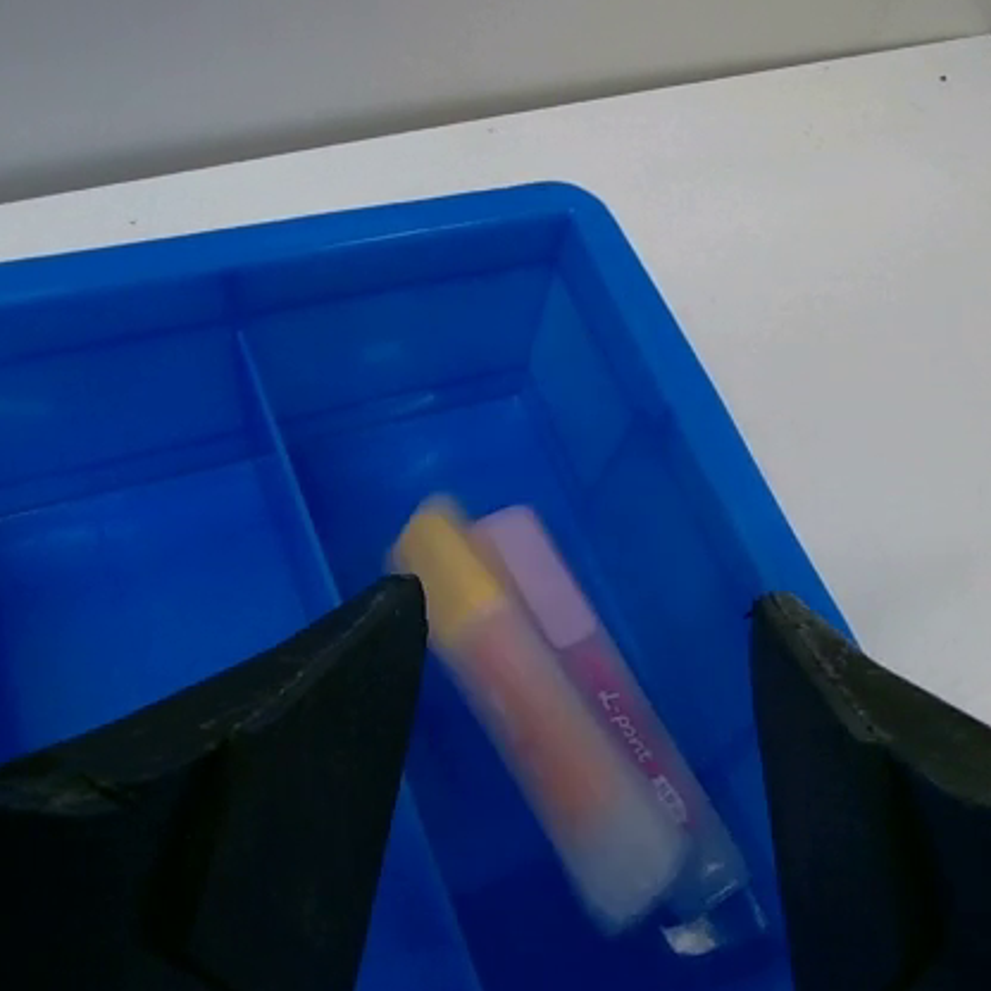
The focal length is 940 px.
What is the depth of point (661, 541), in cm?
23.6
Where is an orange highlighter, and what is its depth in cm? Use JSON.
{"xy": [622, 851], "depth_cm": 21.5}
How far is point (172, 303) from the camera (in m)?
0.201
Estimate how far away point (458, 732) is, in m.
0.246
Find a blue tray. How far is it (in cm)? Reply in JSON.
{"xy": [177, 441], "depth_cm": 24.2}
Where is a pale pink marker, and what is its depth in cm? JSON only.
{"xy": [711, 877], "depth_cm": 22.9}
